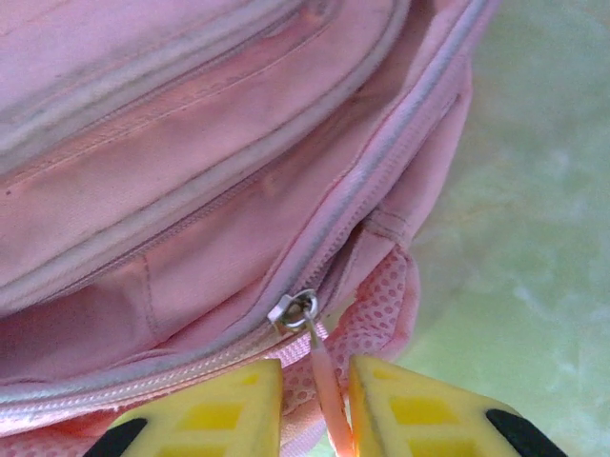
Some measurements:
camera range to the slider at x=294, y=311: 10.7 centimeters.
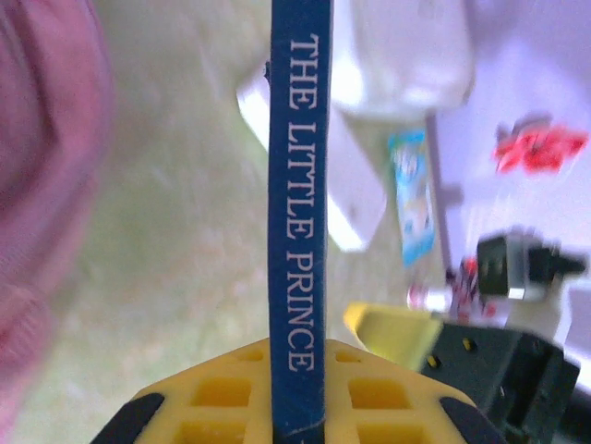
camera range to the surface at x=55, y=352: 21.0 centimeters.
